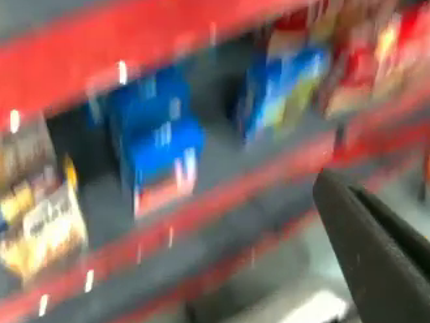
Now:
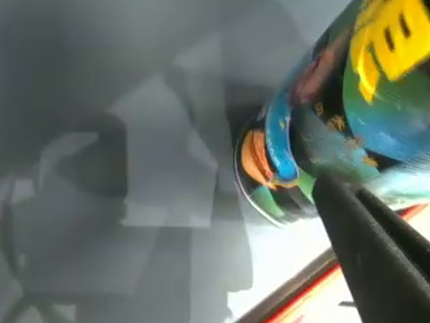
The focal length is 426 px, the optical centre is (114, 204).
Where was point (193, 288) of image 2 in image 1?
out of view
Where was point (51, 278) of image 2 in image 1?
out of view
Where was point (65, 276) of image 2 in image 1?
out of view
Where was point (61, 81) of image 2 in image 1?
out of view
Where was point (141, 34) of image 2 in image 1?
out of view
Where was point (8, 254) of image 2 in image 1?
out of view
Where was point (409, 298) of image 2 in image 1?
on the gripper
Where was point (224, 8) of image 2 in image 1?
out of view
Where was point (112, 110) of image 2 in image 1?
out of view
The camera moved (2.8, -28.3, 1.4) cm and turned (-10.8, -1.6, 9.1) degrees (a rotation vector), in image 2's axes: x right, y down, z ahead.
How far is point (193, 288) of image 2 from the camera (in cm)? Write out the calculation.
In image 1: out of view, so can't triangulate
Estimated depth ≈ 19.4 cm
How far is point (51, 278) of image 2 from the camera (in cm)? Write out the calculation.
In image 1: out of view, so can't triangulate
Estimated depth ≈ 20.0 cm
